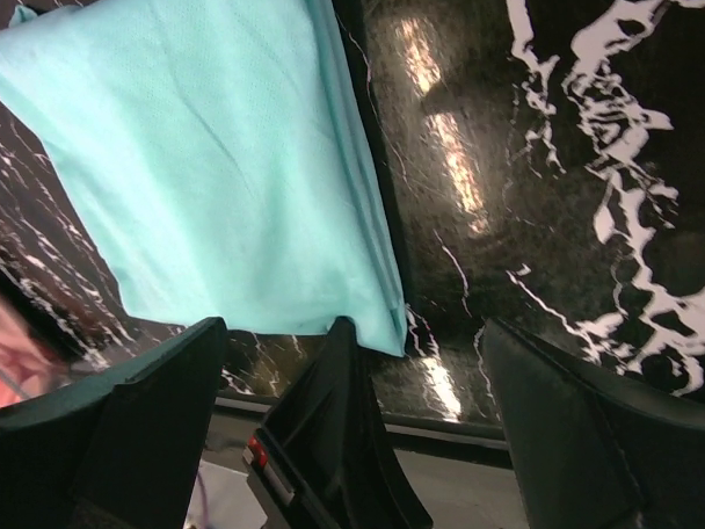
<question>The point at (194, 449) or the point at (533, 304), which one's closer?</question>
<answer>point at (194, 449)</answer>
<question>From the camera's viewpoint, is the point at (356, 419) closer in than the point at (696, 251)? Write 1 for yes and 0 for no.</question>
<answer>0</answer>
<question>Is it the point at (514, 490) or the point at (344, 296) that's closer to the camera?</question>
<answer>point at (344, 296)</answer>
